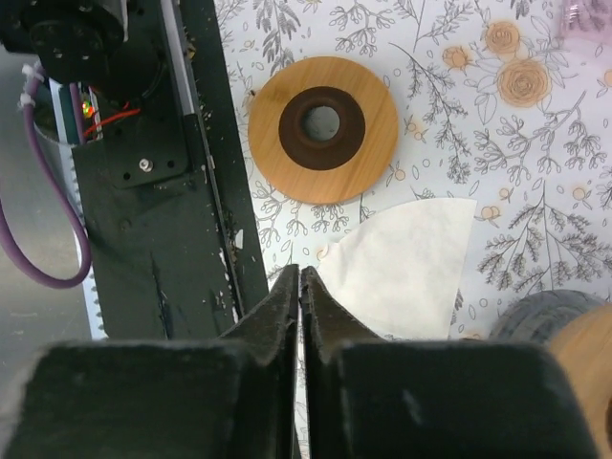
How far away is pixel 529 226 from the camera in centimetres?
28.6

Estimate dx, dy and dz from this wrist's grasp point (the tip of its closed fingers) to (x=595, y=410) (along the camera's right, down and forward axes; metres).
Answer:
(0.139, 0.067, 0.025)

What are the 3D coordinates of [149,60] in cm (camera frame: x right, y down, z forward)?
(-12.4, -13.7, 29.8)

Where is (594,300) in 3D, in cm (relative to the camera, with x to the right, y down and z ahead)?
(20.1, 4.8, 25.7)

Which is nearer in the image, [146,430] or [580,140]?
[146,430]

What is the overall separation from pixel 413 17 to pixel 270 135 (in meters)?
0.154

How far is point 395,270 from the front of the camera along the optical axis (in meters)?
0.295

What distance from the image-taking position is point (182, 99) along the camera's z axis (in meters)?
0.322

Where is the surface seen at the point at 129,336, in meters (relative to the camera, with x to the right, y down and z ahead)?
(-0.146, 0.088, 0.310)

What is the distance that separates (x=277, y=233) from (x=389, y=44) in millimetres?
182

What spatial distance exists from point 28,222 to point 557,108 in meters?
0.454

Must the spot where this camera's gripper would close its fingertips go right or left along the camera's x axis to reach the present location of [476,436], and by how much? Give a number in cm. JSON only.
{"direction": "right", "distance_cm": 1.6}

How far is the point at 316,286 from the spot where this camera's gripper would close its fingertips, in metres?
0.030

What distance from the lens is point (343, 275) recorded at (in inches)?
11.76

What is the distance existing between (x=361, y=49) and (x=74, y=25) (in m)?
0.208

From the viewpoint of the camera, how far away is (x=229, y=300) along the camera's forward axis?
1.005ft

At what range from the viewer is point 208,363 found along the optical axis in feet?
0.109

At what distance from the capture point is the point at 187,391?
32mm

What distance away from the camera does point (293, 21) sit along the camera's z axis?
319mm

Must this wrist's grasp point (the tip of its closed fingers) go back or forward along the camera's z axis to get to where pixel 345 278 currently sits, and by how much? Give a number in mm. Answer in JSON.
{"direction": "forward", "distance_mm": 149}

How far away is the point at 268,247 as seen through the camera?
0.307m

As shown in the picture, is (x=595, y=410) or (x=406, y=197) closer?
(x=595, y=410)

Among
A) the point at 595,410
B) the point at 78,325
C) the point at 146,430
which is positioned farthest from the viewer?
the point at 78,325

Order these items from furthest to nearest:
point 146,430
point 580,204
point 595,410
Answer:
point 580,204 > point 595,410 > point 146,430

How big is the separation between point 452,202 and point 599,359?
14.6 cm

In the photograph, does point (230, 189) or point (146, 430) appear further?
point (230, 189)
